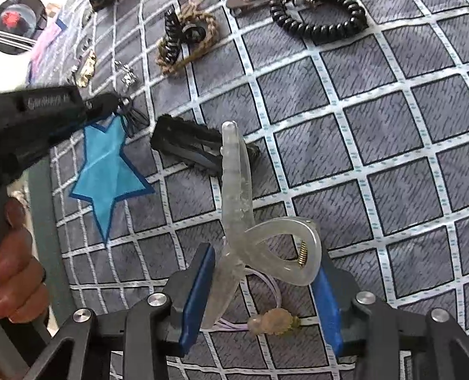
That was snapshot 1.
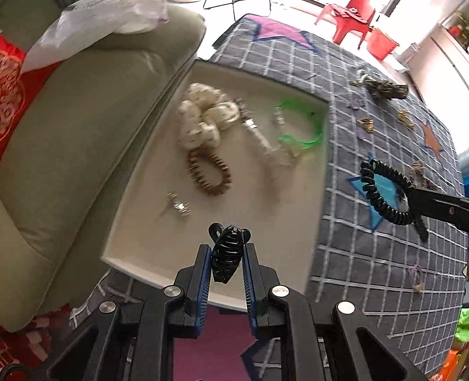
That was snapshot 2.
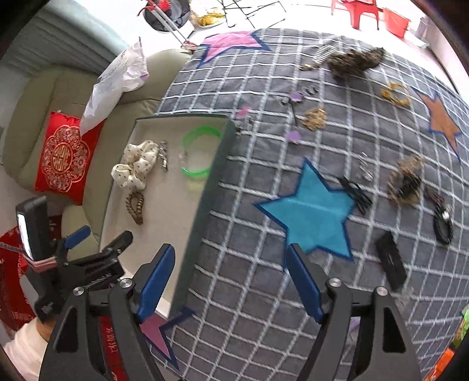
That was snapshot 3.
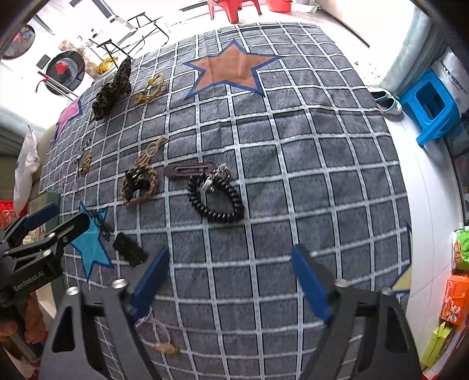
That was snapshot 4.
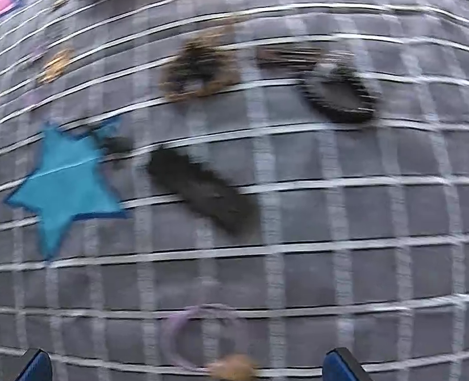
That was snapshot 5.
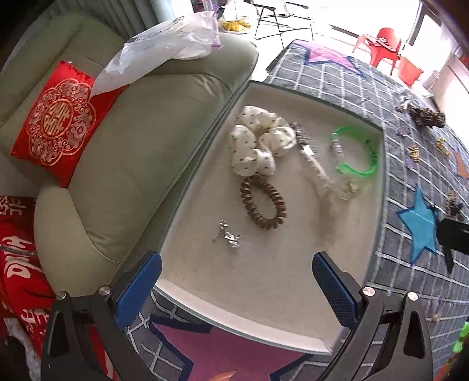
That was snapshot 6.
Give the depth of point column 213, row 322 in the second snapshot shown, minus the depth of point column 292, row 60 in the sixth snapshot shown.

-3.1in

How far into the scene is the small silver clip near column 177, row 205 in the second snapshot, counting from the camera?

9.1in

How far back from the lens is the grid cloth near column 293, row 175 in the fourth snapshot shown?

6.7in

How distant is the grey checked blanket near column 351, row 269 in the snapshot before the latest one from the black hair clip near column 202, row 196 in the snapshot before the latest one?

4.2in

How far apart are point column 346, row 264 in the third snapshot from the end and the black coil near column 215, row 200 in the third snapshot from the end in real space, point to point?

6.0in

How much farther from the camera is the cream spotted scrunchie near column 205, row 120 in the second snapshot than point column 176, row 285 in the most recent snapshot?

2.3in

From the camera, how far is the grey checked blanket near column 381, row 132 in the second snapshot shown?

13.1in

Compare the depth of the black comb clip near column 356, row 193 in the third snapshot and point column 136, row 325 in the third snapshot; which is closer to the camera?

point column 136, row 325 in the third snapshot

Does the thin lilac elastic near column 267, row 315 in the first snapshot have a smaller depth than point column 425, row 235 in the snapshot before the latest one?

yep

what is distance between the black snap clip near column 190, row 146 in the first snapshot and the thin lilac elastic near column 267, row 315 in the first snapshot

4.7in

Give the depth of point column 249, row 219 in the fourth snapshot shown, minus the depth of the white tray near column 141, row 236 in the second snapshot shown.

-1.8in

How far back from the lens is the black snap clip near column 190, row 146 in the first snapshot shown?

6.8in

